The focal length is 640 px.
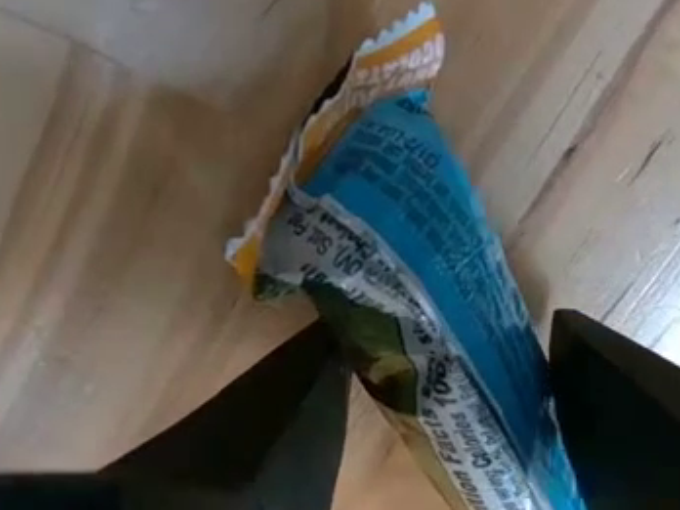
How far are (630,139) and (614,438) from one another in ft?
0.146

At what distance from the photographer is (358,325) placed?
8.2 centimetres

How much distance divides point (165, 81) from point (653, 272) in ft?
0.273

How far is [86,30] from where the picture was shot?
0.080 meters

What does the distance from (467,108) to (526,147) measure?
0.037 feet

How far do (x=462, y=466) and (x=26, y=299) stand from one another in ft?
0.221

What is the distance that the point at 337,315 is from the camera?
3.24 inches

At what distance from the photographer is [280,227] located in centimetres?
8.2

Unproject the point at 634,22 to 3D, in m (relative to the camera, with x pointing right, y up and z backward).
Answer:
(0.041, 0.033, -0.084)

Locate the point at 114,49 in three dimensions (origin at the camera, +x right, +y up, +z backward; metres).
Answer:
(-0.028, 0.026, -0.081)

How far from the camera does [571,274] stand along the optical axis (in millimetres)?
103

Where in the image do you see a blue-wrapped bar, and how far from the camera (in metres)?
(407, 264), 0.078 metres

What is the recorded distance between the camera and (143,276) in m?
0.096

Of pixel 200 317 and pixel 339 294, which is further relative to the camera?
pixel 200 317

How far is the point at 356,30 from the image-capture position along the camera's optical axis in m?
0.082

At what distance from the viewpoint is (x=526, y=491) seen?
0.298 ft
